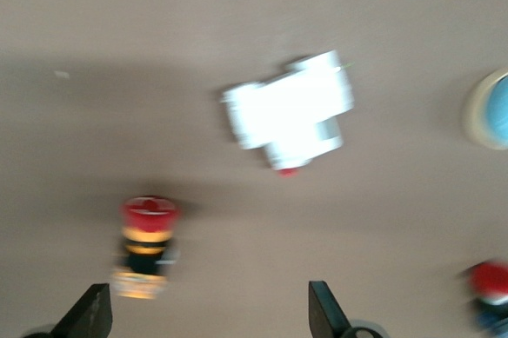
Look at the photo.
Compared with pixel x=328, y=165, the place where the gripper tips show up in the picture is lower.
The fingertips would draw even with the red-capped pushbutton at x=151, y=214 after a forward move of 88 millimetres.
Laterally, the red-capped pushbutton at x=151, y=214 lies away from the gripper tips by 47 millimetres to the left.
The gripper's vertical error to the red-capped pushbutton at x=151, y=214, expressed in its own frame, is 14 millimetres up.
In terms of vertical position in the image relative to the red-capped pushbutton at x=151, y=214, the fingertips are further down.
